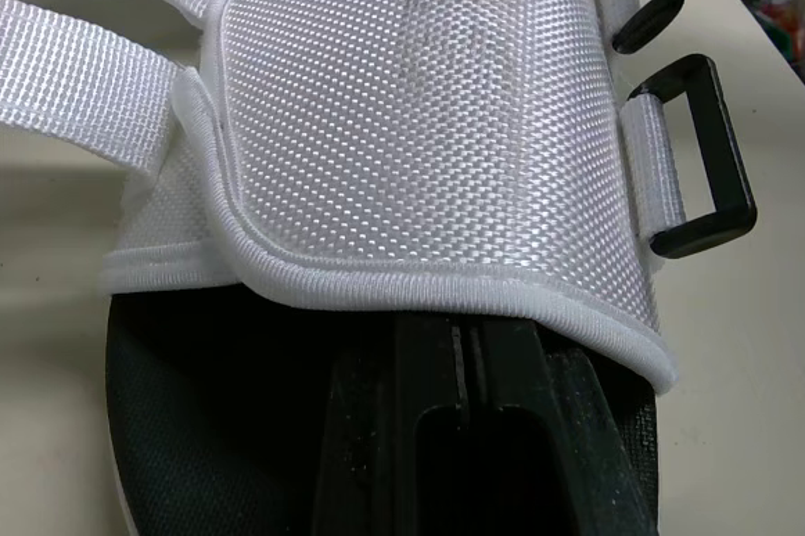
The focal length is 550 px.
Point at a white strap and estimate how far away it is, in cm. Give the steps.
Pixel: (40, 71)
Edges: (52, 136), (86, 23)
Size in pixels = √((86 - 52)² + (136 - 23)²) = 118 px
Physical size ≈ 2.1 cm
Depth = focal length · physical size / size in pixels = 550 · 2.1 / 118 = 9.8 cm
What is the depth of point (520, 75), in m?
0.084
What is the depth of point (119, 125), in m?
0.099
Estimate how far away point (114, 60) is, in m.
0.099
